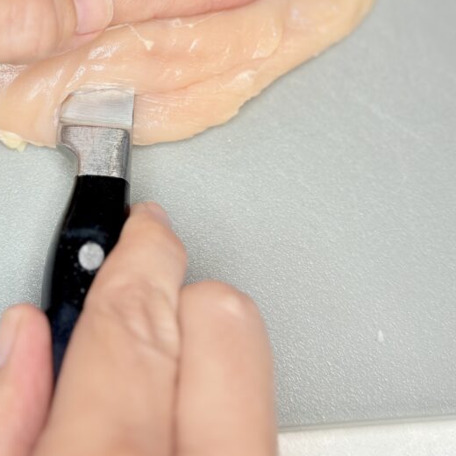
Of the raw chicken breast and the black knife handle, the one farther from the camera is the raw chicken breast.
